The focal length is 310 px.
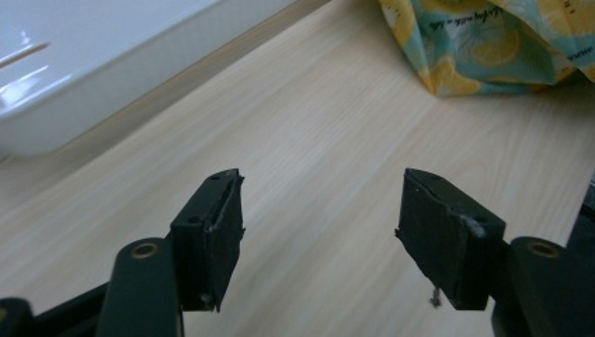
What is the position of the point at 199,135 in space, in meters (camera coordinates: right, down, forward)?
(-0.056, -0.019, 0.175)

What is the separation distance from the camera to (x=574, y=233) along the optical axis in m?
0.184

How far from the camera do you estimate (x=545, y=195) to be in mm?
194

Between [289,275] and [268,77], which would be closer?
[289,275]

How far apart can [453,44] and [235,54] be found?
0.152 meters

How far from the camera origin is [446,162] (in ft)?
0.636

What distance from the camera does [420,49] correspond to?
21.3 cm

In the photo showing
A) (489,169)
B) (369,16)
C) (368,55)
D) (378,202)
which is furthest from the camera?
(369,16)

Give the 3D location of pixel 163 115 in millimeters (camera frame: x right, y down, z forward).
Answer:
(-78, -31, 176)

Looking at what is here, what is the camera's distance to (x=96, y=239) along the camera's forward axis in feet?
0.465

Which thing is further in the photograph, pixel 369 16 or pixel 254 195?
pixel 369 16

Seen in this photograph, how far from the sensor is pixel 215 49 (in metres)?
0.198

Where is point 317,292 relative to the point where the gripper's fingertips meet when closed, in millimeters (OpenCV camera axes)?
(0, 52, 33)

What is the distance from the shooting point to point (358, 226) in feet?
0.541

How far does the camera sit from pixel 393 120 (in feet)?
0.663

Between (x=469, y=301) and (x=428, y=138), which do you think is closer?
(x=469, y=301)

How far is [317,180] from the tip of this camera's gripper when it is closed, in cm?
6.0

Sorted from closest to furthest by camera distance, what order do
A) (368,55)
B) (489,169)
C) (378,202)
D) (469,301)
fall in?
(469,301) → (378,202) → (489,169) → (368,55)

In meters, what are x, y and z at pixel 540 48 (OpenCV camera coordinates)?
(0.165, -0.082, 0.205)

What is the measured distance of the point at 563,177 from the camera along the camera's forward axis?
20.3 centimetres

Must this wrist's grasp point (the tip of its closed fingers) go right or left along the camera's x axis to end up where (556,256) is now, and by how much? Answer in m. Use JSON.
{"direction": "right", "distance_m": 0.044}

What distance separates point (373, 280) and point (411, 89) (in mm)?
137

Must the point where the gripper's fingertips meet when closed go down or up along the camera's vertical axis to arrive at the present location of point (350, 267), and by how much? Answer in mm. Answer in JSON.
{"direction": "down", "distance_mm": 43}

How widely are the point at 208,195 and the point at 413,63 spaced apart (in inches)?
7.64

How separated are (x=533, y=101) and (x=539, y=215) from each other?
3.88 inches

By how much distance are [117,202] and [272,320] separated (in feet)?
0.312

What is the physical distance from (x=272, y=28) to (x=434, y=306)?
205 mm
